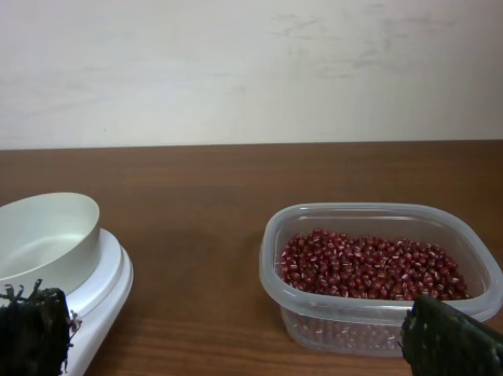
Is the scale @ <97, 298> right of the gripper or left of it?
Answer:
Left.
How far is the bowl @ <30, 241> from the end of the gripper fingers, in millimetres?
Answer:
318 millimetres.
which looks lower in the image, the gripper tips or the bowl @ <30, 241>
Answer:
The gripper tips.
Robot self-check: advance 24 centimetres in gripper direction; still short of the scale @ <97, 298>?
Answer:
No.
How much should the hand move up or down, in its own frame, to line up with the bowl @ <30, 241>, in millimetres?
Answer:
Down by 123 millimetres.
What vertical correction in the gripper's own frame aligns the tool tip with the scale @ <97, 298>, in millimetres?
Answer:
Down by 137 millimetres.
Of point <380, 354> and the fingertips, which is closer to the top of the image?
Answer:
The fingertips.
